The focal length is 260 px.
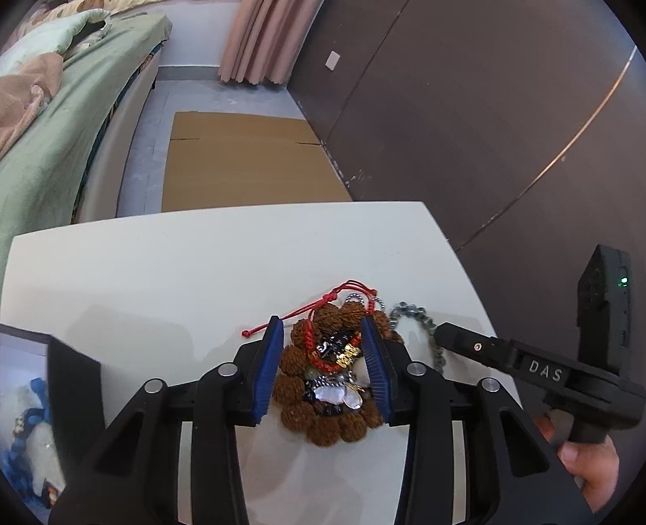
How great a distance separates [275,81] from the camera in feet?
4.141

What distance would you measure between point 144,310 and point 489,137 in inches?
28.85

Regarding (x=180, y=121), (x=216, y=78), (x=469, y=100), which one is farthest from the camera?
(x=216, y=78)

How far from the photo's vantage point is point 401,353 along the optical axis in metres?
0.087

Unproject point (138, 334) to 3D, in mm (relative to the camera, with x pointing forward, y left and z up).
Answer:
(118, 110, -43)

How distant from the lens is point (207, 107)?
995 millimetres

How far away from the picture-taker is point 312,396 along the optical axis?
13.7cm

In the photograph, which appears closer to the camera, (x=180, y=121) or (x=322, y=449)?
(x=322, y=449)

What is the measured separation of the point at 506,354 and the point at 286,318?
14.1 centimetres

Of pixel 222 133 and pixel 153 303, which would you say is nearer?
pixel 153 303

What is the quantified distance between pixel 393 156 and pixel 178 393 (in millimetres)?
875

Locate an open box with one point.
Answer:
(25, 403)

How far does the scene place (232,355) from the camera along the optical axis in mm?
139

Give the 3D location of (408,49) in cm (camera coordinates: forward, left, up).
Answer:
(60.7, -29.9, 73.0)

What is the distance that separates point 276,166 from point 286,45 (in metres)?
0.864

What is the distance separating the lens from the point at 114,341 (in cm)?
10.8

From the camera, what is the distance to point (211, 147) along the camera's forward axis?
86.1 centimetres

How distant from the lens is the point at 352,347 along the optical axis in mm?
148
